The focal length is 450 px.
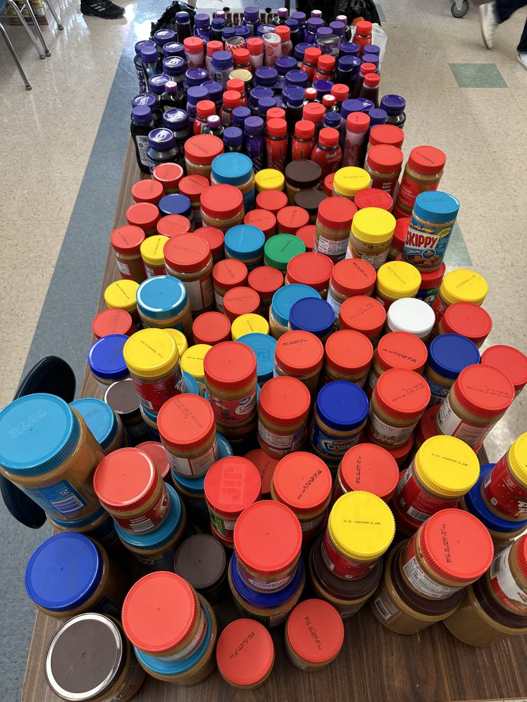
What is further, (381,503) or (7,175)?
(7,175)

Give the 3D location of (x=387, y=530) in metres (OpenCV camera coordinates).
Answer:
(0.18, 0.26, 0.66)

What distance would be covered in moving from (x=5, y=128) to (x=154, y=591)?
10.5 feet

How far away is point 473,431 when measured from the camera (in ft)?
2.56

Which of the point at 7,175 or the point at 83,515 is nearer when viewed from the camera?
the point at 83,515

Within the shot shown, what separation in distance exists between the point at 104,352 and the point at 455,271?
0.80m

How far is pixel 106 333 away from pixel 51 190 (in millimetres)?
1884

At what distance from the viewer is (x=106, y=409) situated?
87 centimetres

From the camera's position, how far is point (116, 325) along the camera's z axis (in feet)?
3.45

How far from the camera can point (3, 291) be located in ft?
6.90

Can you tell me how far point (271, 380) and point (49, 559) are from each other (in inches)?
18.1

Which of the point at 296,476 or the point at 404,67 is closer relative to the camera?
the point at 296,476

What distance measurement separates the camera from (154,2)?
3816 mm

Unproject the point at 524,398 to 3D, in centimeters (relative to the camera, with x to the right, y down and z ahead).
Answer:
(106, 19, 183)

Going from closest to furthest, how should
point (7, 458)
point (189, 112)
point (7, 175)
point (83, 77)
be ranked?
1. point (7, 458)
2. point (189, 112)
3. point (7, 175)
4. point (83, 77)

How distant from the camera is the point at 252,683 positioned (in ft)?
2.26

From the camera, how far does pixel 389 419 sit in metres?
0.82

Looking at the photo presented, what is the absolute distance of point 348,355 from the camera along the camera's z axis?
870 mm

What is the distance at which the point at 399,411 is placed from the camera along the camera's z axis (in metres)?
0.79

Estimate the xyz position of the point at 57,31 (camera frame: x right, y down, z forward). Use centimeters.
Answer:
(-164, -254, 360)

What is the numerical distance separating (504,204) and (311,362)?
2175 mm

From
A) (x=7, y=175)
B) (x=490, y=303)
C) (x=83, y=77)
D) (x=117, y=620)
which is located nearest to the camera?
(x=117, y=620)

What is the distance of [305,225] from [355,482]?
756mm
